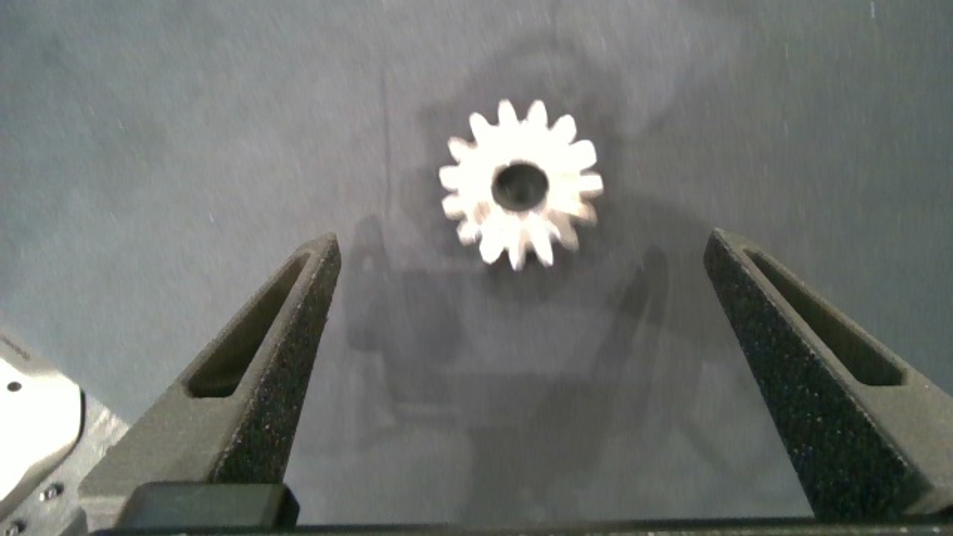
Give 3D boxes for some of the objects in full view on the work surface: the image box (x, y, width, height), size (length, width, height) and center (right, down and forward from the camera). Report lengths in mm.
- white gear: [439, 100, 164, 169], [40, 40, 25], [13, -25, 136] mm

